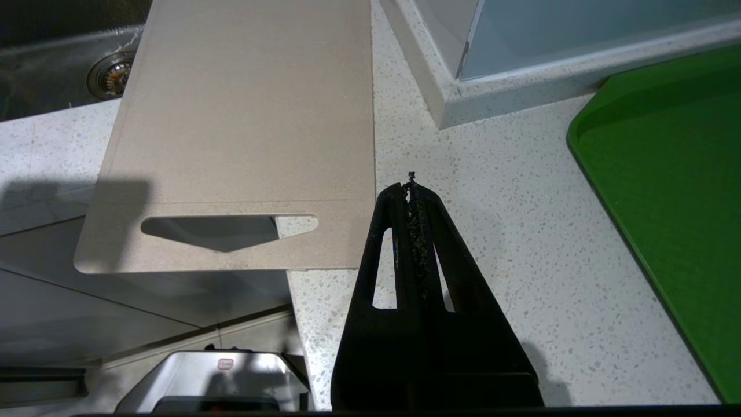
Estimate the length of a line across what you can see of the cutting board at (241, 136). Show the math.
Actual size ~ 25.0 cm
Edges: (111, 136), (373, 136)
Apparent size = 373 - 111 = 262 px
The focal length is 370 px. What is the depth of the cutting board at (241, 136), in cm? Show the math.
Distance from the camera = focal length * actual size / apparent size = 370 * 25.0 / 262 = 35.3 cm
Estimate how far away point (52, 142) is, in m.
0.360
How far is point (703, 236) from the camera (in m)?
0.304
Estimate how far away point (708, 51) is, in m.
0.357
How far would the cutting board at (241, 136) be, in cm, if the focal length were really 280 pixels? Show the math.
Distance from the camera = focal length * actual size / apparent size = 280 * 25.0 / 262 = 26.7 cm
